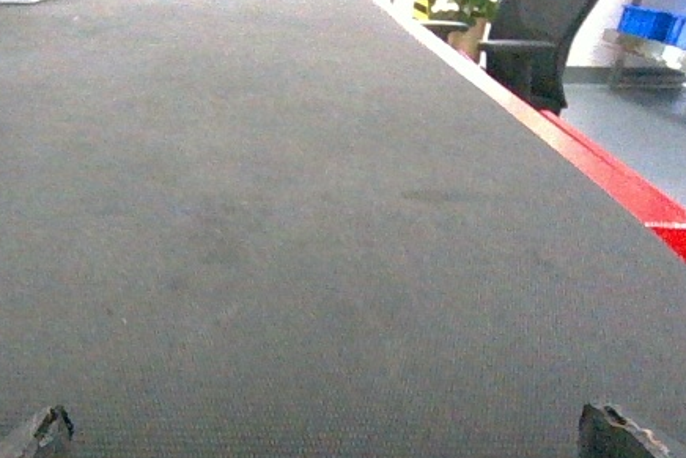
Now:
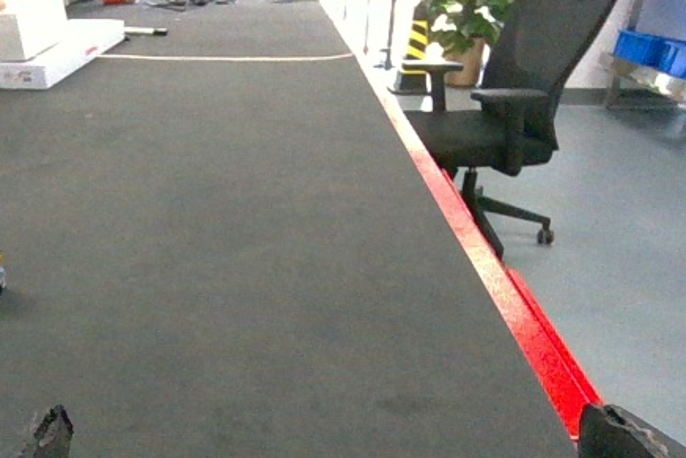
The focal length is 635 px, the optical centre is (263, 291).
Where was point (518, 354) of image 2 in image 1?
[564, 162]
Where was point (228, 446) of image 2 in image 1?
[220, 225]
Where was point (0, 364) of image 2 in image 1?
out of view
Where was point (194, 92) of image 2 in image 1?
[188, 4]
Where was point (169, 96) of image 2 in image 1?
[161, 7]
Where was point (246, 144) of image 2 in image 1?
[243, 35]
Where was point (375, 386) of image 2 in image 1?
[396, 185]
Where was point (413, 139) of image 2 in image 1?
[423, 35]
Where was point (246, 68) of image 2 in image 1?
out of view
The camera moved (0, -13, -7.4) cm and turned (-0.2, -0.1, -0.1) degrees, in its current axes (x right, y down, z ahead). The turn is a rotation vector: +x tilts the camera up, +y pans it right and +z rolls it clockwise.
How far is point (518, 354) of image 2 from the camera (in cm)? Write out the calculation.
Match in image 1: (564, 162)
Lens distortion: small
Corrected for the turn = (564, 162) rotated by (0.2, 0.1, 0.1) degrees = (566, 160)
Parallax in y = 160 - 354 = -194 px
Pixels from centre = 160 - 291 = -131 px
Depth = (focal length * move down - pixels from centre * move ahead) / parallax = (635 * (-13) - (-131) * (-7.4)) / (-194) = (-8255 - 969.4) / (-194) = -9224.4 / (-194) = 47.5 cm
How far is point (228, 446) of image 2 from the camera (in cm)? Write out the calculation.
Match in image 1: (220, 225)
Lens distortion: small
Corrected for the turn = (220, 225) rotated by (0.2, 0.1, 0.1) degrees = (221, 223)
Parallax in y = 223 - 446 = -223 px
Pixels from centre = 223 - 291 = -68 px
Depth = (focal length * move down - pixels from centre * move ahead) / parallax = (635 * (-13) - (-68) * (-7.4)) / (-223) = (-8255 - 503.2) / (-223) = -8758.2 / (-223) = 39.3 cm
